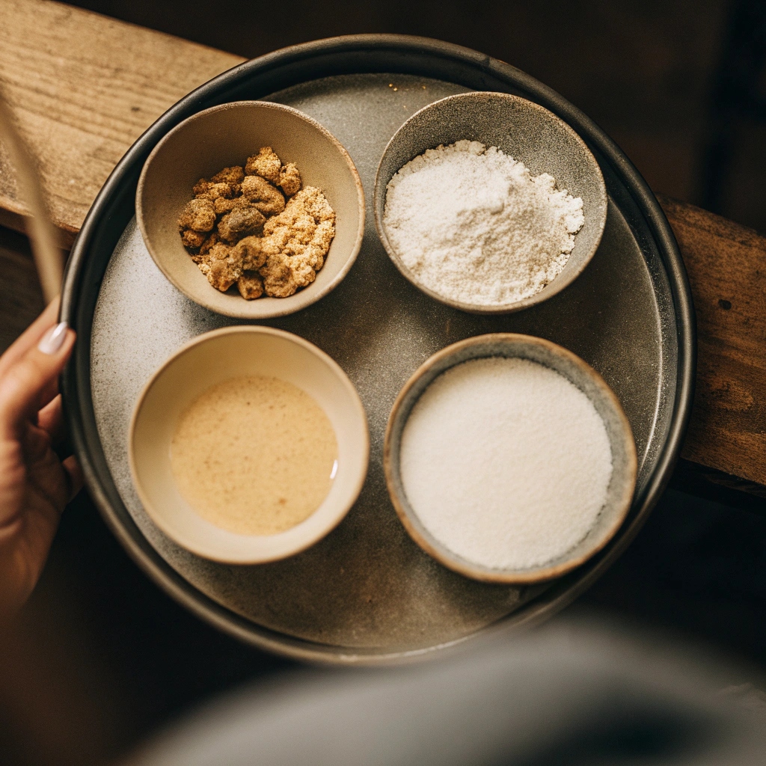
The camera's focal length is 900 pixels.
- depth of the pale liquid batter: 44.6 cm
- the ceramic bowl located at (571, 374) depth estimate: 45.1 cm
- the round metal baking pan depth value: 46.7 cm
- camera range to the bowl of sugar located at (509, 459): 44.5 cm
